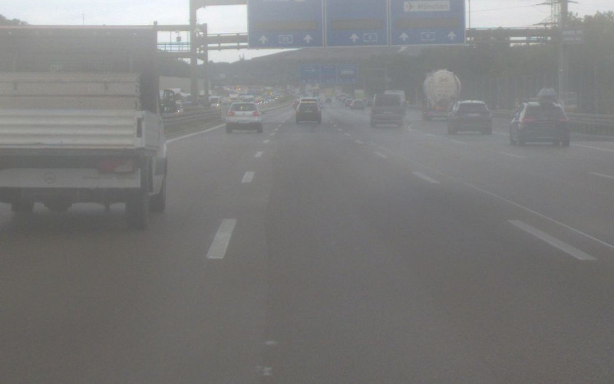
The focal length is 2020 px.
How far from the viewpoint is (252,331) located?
13.0 m

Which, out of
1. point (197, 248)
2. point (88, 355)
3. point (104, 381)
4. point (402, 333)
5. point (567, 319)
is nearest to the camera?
point (104, 381)

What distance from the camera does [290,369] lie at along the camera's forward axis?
11.3 m

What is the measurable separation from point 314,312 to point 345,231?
27.0 ft

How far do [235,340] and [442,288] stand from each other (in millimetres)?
3530

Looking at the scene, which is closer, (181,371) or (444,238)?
(181,371)

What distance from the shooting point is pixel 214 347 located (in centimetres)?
1215

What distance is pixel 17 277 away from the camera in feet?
54.7

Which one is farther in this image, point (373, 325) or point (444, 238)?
point (444, 238)

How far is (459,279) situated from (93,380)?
6.50 m

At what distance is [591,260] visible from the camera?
18.7 m

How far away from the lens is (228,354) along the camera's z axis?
1172 centimetres

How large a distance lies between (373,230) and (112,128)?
3.79 metres

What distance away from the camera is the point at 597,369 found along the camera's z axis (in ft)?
36.7

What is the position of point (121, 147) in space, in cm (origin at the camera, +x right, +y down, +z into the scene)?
(-182, -43, 1984)

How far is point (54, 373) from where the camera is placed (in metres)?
11.1

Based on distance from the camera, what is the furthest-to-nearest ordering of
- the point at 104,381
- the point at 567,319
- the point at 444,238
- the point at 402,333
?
the point at 444,238 → the point at 567,319 → the point at 402,333 → the point at 104,381

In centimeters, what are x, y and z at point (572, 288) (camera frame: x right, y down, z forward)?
(209, 76, 1596)

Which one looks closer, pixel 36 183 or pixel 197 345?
pixel 197 345

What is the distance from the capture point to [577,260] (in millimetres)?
18717

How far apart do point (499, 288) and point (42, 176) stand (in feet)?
19.9

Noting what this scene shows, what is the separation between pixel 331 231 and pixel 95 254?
11.2 ft

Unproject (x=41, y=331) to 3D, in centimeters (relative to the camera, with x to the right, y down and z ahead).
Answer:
(-170, 88, 1293)
